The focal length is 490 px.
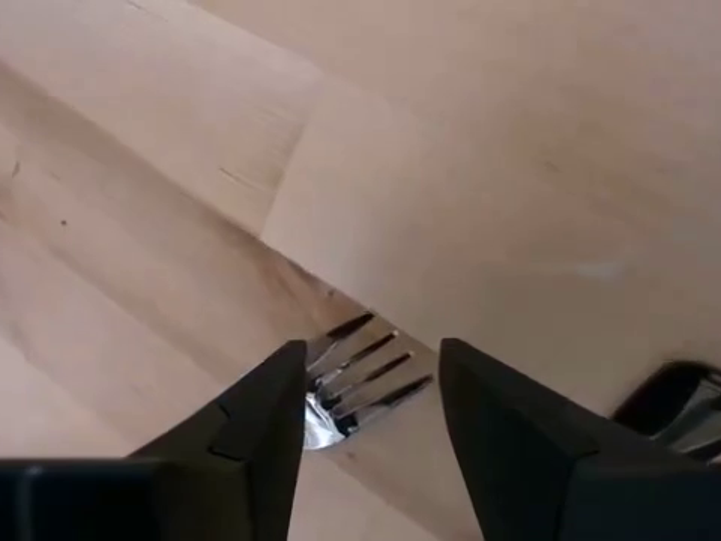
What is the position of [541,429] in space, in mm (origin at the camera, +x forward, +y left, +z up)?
(68, -25, -22)

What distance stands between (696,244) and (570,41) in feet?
0.145

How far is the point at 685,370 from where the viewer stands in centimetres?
9.5

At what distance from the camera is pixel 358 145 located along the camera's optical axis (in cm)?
11.1

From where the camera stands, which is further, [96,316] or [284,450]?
[96,316]

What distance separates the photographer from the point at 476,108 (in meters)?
0.101

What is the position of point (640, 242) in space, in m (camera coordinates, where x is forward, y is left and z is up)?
(0.095, -0.053, 0.005)

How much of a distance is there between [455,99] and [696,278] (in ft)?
0.187

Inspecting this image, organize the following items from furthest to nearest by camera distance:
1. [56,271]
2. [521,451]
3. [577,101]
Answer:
1. [56,271]
2. [577,101]
3. [521,451]

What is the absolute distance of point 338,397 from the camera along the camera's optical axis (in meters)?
0.125

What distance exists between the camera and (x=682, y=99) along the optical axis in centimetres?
8.9

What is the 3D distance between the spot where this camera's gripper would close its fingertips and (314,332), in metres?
0.022

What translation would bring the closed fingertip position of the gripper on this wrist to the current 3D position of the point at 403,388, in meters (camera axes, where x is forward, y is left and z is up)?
(0.009, -0.006, -0.010)

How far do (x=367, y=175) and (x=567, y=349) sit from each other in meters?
0.057

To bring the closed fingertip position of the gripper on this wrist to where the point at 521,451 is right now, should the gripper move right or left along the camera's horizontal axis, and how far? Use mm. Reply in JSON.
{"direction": "right", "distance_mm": 20}

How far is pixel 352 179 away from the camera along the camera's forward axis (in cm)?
11.3

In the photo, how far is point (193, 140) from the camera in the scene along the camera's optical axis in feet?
0.418

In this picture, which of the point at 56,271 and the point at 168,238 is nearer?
the point at 168,238

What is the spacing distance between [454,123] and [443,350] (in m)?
0.049

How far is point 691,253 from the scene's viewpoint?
0.092 metres

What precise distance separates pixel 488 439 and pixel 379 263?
0.047m

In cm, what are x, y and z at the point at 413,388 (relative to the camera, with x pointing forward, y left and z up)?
(11.7, -1.3, -2.8)

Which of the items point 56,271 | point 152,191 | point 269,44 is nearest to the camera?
point 269,44

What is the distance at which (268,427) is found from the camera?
0.067m

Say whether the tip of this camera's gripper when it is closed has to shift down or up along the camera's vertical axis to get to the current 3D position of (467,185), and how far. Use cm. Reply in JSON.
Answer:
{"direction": "up", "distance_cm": 3.7}

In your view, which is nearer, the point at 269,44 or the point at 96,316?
the point at 269,44

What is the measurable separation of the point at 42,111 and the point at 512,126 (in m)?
0.139
